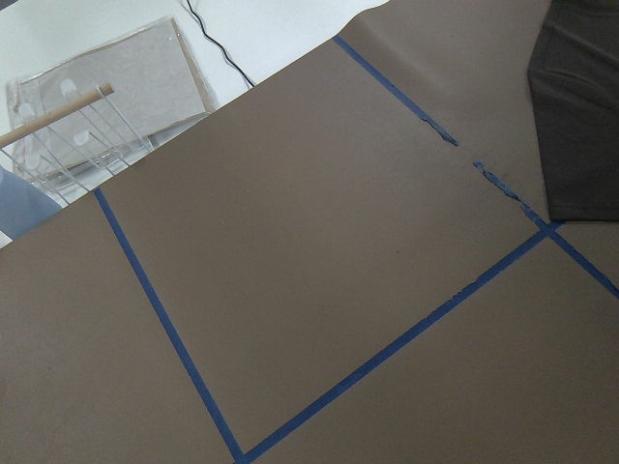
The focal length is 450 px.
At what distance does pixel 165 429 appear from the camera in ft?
1.53

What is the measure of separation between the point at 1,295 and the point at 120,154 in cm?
28.4

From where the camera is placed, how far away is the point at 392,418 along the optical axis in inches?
17.27

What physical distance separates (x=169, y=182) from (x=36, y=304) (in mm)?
221

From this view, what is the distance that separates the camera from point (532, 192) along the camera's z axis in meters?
0.51

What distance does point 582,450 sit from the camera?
0.40m

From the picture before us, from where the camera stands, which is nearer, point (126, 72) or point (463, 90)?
point (463, 90)

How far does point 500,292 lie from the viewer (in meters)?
0.47

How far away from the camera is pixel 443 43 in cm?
62.4

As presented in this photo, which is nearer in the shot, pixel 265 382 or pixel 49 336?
pixel 265 382

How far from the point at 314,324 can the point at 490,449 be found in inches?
8.06

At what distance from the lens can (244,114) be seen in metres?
0.63

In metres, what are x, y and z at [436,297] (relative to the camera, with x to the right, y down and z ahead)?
(0.135, 0.067, 0.480)

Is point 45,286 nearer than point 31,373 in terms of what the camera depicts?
No

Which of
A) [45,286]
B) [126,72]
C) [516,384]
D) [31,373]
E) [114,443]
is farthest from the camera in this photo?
[126,72]

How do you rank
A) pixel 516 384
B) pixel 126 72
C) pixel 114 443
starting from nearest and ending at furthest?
pixel 516 384
pixel 114 443
pixel 126 72

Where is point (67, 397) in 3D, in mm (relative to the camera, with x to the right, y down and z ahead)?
(-269, 181, 497)

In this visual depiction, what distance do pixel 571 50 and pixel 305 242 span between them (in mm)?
431

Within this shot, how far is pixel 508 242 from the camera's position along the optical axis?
49.3cm

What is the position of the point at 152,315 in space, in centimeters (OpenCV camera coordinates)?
(-18.3, 9.4, 52.3)

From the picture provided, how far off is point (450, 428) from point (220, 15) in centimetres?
81.1

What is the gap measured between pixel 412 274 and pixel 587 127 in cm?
28.2

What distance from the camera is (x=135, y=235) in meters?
0.57
